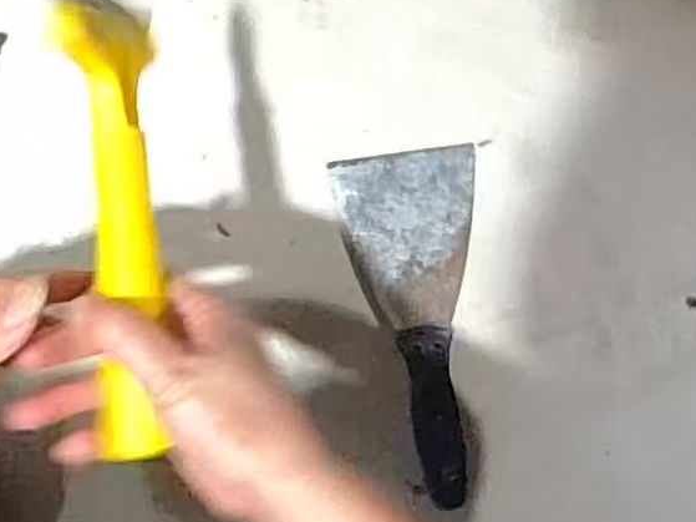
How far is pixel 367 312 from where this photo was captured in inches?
22.24

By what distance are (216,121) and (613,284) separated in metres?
0.296

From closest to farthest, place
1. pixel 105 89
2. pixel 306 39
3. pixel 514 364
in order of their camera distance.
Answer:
pixel 105 89 < pixel 306 39 < pixel 514 364

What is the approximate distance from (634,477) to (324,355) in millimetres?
241

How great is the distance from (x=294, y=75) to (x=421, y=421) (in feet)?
0.803

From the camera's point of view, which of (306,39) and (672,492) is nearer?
(306,39)

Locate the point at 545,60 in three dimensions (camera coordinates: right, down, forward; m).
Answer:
(0.131, -0.133, 0.563)

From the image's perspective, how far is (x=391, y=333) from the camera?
56.6 centimetres

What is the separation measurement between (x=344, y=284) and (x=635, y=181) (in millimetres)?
213

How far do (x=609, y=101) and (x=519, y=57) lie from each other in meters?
0.071

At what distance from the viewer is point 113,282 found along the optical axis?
334mm

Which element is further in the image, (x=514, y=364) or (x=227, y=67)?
(x=514, y=364)

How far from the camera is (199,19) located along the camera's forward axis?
533 mm

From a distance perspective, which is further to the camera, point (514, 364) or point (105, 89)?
point (514, 364)

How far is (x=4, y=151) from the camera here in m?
0.534

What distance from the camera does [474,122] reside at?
561 mm

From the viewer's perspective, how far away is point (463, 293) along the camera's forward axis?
0.581 metres

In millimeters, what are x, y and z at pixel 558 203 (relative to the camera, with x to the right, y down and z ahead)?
(144, -39, 583)

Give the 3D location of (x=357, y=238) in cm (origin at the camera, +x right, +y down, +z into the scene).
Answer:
(0.6, -1.5, 56.0)

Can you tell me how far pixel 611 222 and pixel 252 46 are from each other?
10.74 inches

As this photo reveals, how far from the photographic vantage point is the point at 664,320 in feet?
1.965

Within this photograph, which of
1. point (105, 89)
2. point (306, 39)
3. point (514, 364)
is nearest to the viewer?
point (105, 89)

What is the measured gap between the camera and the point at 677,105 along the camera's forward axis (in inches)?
23.04
